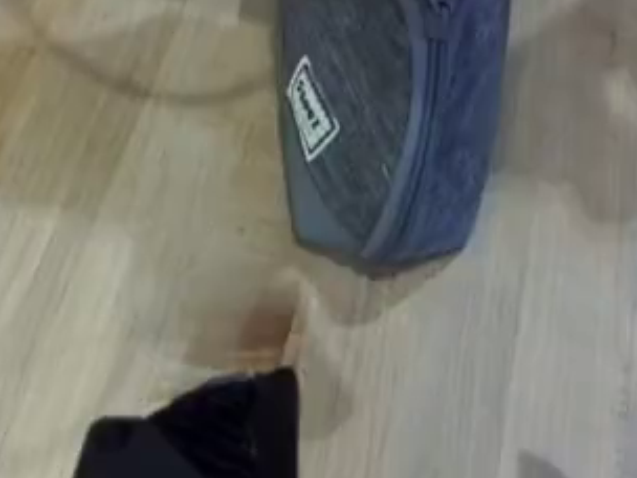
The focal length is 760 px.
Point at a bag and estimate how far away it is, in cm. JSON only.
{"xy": [382, 114], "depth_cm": 26.9}
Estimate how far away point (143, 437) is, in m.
0.104
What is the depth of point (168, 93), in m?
0.351
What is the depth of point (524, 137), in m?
0.359
